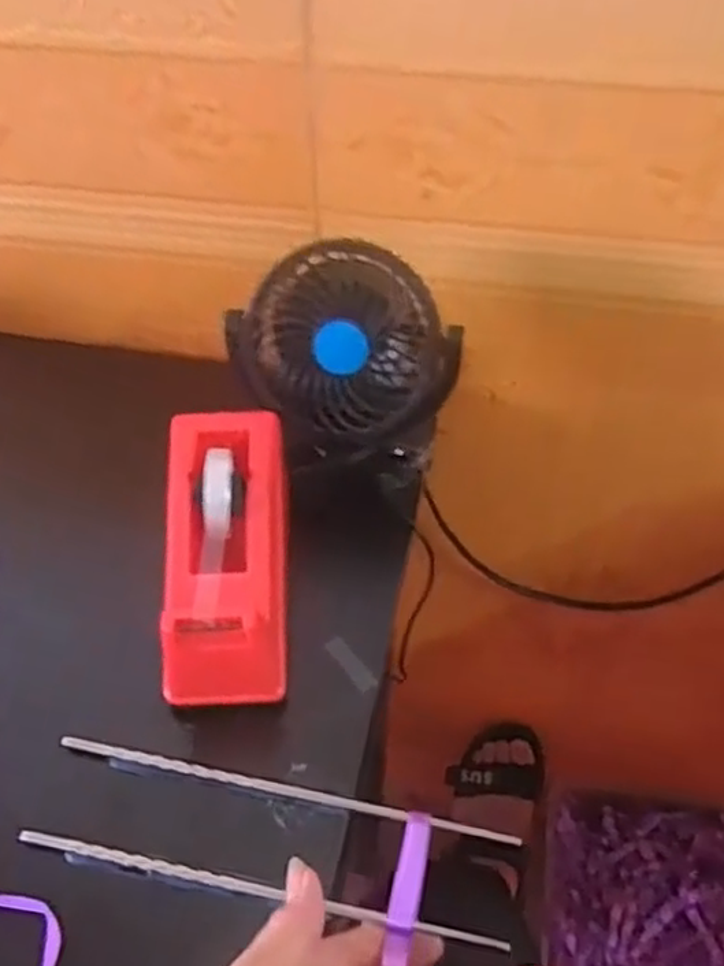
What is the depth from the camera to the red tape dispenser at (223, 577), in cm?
45.3
